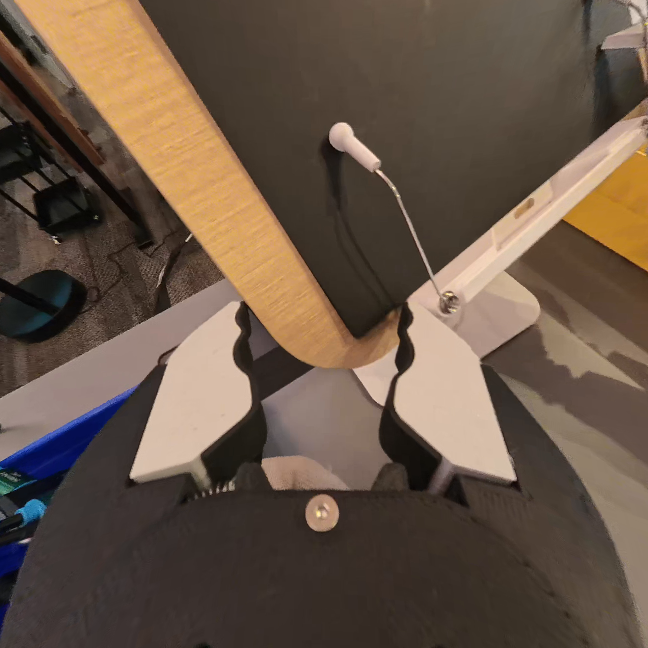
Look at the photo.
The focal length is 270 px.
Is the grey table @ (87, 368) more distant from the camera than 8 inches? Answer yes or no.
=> Yes
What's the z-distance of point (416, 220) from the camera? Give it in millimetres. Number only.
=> 134
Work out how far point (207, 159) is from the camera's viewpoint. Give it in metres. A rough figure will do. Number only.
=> 0.10
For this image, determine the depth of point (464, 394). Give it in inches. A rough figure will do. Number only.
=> 3
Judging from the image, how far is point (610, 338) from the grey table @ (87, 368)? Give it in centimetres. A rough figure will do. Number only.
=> 61
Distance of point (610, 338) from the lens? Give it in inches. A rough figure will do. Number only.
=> 11
